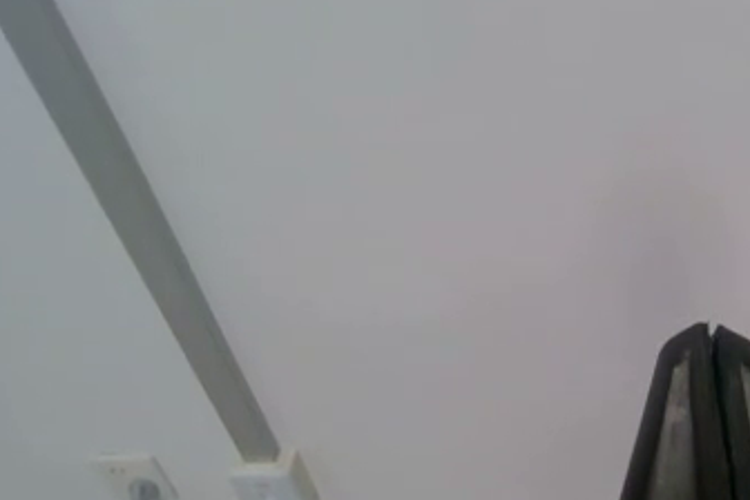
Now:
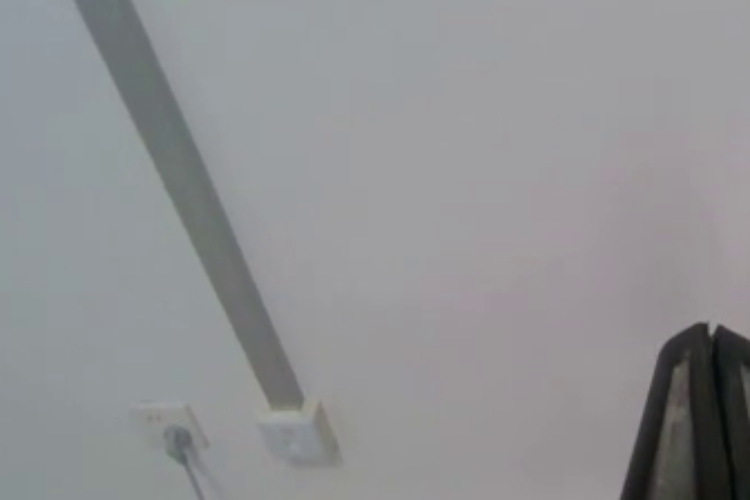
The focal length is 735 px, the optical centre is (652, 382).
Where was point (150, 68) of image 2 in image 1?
[96, 102]
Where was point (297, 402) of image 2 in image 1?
[272, 454]
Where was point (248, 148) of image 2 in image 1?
[210, 188]
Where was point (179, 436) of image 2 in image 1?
[145, 489]
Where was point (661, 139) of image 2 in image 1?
[665, 177]
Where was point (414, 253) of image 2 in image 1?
[394, 298]
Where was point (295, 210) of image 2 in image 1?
[264, 254]
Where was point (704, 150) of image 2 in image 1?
[711, 188]
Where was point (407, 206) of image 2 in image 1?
[386, 249]
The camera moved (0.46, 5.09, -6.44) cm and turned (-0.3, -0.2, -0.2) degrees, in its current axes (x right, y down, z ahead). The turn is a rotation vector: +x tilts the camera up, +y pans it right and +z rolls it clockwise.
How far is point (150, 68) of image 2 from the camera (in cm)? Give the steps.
Same point in image 1: (96, 102)
Lens distortion: small
Corrected for the turn = (96, 102) rotated by (0.3, 0.2, 0.2) degrees = (100, 96)
Disparity in x = 100 - 150 = -50 px
Pixels from centre = 100 - 652 = -552 px
Depth = (focal length * move right - pixels from centre * move ahead) / disparity = (735 * 0.46 - (-552) * (-6.44)) / (-50) = (338.1 - 3554.88) / (-50) = -3216.78 / (-50) = 64.3 cm
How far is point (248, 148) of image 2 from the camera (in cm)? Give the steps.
Same point in image 1: (210, 188)
Lens distortion: small
Corrected for the turn = (210, 188) rotated by (0.3, 0.2, 0.2) degrees = (214, 183)
Disparity in y = 183 - 148 = 35 px
Pixels from centre = 183 - 382 = -199 px
Depth = (focal length * move down - pixels from centre * move ahead) / disparity = (735 * 5.09 - (-199) * (-6.44)) / 35 = (3741.15 - 1281.56) / 35 = 2459.59 / 35 = 70.3 cm
